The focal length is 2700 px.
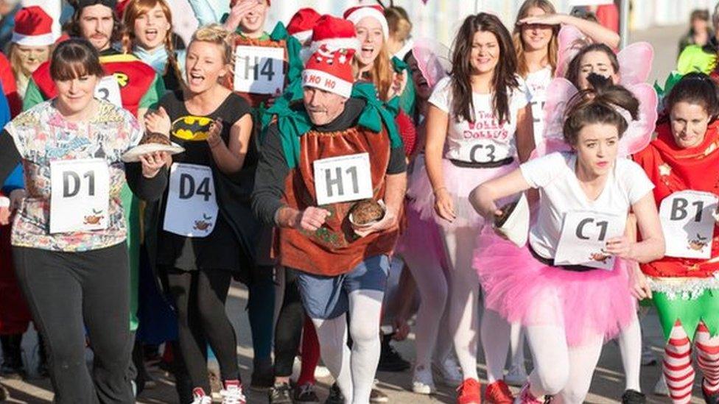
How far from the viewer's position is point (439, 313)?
13.8m

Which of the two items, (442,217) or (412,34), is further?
(412,34)

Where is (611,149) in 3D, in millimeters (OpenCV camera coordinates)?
(1083, -228, 11610)

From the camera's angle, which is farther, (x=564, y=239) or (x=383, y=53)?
(x=383, y=53)

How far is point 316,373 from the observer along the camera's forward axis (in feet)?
47.5

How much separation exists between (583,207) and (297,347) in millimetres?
2104

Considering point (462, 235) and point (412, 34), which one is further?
point (412, 34)

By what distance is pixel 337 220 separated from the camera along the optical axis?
12.1m

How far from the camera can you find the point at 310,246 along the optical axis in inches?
475

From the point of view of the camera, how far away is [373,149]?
1213 cm

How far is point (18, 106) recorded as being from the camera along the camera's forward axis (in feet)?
44.3

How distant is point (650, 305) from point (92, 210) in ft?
12.0

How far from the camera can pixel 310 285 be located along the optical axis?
1211 cm

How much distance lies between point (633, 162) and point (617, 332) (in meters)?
0.85

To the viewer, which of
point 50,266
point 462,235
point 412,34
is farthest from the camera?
point 412,34

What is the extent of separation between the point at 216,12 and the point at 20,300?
2.41 m

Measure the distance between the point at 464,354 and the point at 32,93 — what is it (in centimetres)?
250

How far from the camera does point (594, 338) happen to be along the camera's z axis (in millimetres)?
11925

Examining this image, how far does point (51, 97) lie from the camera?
1268 centimetres

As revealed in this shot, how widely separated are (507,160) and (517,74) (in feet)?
1.56

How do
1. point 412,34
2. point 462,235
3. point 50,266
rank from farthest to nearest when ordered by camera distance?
point 412,34 → point 462,235 → point 50,266

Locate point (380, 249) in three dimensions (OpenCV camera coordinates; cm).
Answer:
(9, 22, 1219)

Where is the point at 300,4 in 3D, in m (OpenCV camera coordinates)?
(-0.47, -1.58, 21.56)
